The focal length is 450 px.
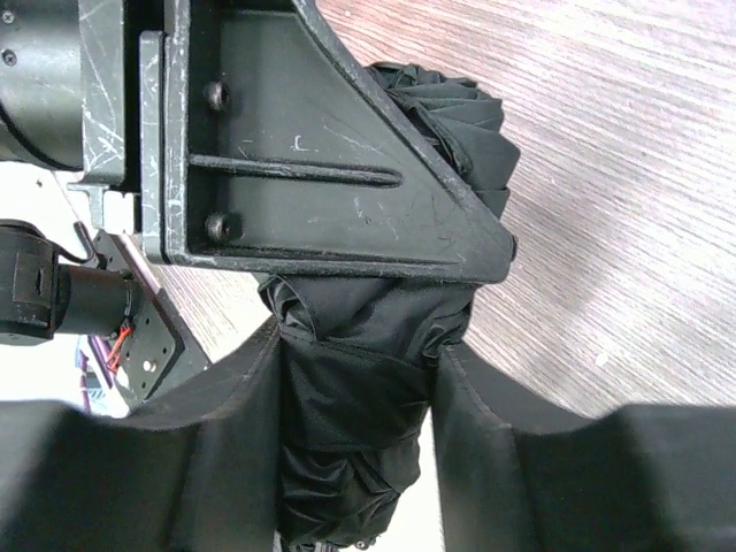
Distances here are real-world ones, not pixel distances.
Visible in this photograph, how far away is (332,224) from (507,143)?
0.175ft

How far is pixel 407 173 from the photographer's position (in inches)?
4.27

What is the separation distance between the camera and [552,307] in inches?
9.13

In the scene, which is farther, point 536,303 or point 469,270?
point 536,303

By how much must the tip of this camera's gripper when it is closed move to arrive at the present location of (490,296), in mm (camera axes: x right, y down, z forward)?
(70, -7, 101)

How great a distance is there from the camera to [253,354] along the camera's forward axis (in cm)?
10.9

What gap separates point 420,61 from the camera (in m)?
0.302

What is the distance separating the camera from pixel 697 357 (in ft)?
0.643

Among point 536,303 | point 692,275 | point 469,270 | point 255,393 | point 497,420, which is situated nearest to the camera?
point 497,420

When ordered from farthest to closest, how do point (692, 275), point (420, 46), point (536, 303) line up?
point (420, 46) > point (536, 303) > point (692, 275)

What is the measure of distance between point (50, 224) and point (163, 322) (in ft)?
1.022

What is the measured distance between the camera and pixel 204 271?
391 millimetres

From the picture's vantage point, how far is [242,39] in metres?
0.102

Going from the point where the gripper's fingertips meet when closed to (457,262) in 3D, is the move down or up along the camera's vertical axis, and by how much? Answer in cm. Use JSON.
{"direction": "up", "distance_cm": 2.1}

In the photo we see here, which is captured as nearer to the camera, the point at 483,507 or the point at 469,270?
the point at 483,507

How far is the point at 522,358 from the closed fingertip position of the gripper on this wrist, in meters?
0.122

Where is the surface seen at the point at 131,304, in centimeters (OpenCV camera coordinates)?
(-22.0, 2.6, 41.4)

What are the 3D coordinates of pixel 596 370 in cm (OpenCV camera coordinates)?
(11.0, 4.6, 21.6)

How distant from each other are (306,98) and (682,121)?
7.88 inches

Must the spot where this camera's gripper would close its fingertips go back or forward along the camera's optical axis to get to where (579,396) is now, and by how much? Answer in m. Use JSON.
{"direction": "forward", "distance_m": 0.069}

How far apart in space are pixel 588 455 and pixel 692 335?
19.5 cm

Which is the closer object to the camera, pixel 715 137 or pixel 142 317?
pixel 715 137

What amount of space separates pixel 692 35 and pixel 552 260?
12.6cm

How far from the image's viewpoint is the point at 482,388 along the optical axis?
8.9cm

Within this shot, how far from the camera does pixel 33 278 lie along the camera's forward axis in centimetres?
33.5

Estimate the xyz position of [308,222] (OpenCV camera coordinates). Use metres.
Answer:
(-0.015, -0.013, 0.109)

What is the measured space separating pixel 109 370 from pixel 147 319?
0.081 metres
